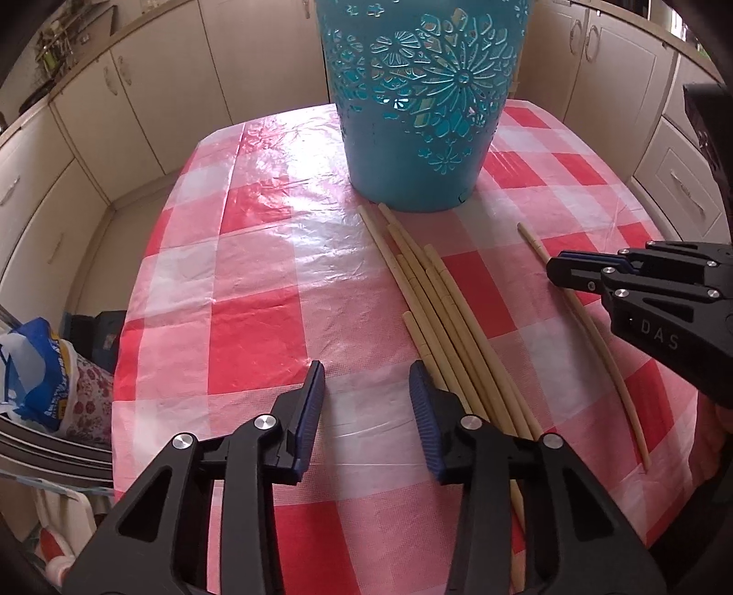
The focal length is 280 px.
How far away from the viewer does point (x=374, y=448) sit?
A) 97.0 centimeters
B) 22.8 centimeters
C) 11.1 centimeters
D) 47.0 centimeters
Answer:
C
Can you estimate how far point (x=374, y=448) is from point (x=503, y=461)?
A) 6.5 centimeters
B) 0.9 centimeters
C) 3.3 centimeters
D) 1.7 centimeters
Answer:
A
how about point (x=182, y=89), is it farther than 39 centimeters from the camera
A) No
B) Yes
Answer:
B
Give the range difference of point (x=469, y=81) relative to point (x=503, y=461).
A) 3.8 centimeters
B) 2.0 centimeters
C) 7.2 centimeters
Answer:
A
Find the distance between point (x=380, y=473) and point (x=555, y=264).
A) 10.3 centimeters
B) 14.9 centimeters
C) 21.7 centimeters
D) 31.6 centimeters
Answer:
B
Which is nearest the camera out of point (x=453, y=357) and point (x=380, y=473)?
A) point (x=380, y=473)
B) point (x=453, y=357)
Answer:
A
